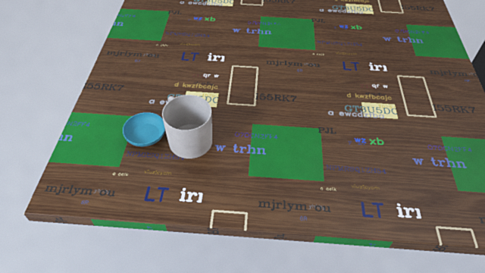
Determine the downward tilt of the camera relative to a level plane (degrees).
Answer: 50 degrees.
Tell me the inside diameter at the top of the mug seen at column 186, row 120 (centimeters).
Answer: 9.0 cm.
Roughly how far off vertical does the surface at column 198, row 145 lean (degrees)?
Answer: 2 degrees.
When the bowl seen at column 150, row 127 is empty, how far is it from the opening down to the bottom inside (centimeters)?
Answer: 1.9 cm.
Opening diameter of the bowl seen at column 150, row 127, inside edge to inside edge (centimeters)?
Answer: 8.2 cm.
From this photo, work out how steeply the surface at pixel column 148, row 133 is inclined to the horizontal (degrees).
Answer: 0 degrees.
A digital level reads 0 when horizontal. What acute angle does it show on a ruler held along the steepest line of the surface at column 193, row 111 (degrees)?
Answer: 89 degrees.
